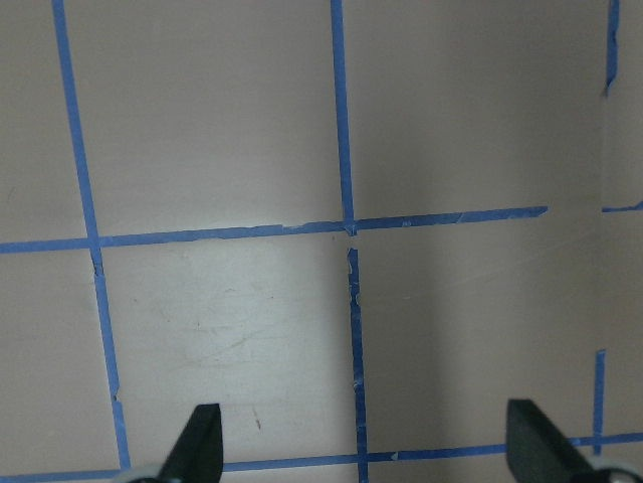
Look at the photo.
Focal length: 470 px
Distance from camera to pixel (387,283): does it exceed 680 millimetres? Nope
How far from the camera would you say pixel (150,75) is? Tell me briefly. 417 millimetres.
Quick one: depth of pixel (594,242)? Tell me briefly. 445 millimetres or so.
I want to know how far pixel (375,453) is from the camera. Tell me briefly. Around 475 millimetres.
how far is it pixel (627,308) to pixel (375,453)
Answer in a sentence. It's about 288 millimetres.
